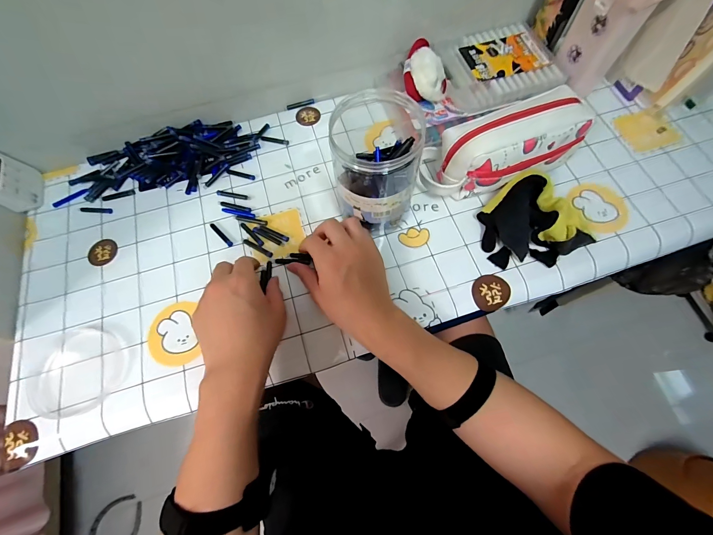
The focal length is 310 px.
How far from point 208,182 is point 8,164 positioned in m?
0.287

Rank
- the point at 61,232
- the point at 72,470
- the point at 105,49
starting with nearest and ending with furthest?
the point at 61,232, the point at 105,49, the point at 72,470

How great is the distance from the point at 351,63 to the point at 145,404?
58.0 centimetres

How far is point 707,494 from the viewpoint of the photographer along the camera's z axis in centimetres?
82.7

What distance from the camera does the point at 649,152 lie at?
0.468m

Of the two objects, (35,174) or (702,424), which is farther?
(702,424)

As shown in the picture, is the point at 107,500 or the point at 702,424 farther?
the point at 702,424

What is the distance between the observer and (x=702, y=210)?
0.427 m

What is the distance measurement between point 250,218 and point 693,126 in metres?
0.695

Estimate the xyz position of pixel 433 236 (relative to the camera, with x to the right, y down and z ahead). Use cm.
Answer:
(10.6, -4.2, 43.0)

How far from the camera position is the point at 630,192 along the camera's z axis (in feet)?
1.475

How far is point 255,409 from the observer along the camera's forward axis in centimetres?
28.1

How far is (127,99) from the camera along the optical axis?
21.56 inches

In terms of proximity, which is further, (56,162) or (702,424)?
(702,424)

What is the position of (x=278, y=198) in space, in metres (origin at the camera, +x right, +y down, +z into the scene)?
(-0.116, -0.102, 0.464)

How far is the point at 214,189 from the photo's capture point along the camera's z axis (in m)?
0.471

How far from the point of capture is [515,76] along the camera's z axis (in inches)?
18.61

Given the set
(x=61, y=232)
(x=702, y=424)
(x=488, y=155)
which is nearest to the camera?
(x=488, y=155)

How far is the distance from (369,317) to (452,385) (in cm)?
11.2

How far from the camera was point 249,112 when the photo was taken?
55.4cm

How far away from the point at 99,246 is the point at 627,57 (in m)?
0.850

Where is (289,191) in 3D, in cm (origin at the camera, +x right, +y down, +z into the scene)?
(-10.0, -11.3, 46.7)

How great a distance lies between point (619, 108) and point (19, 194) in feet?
3.095
